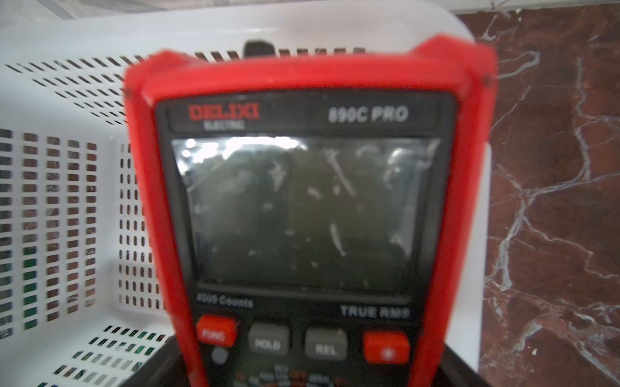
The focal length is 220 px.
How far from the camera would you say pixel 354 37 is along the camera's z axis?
115mm

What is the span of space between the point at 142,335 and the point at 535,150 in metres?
0.404

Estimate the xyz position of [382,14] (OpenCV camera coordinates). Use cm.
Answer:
(3.8, -8.1, 10.4)

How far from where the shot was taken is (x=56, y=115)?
18.9 cm

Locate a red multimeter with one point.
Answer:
(302, 200)

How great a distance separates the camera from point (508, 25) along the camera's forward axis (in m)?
0.187

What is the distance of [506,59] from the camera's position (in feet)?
0.615

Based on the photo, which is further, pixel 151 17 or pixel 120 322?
pixel 120 322

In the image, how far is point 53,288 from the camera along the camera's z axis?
194mm

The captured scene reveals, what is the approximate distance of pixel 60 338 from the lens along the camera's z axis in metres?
0.198

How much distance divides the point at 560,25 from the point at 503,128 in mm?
87

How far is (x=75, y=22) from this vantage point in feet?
0.426

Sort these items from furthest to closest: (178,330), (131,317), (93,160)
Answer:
(131,317) → (93,160) → (178,330)

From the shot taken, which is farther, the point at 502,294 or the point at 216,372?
the point at 502,294

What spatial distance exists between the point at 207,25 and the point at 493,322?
0.307m

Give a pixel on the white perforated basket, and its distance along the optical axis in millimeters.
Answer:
[67, 100], 183 millimeters

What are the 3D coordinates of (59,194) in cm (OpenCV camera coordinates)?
(-21.9, 0.0, 19.6)

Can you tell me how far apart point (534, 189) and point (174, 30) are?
0.962 ft

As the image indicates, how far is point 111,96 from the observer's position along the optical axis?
0.582 feet
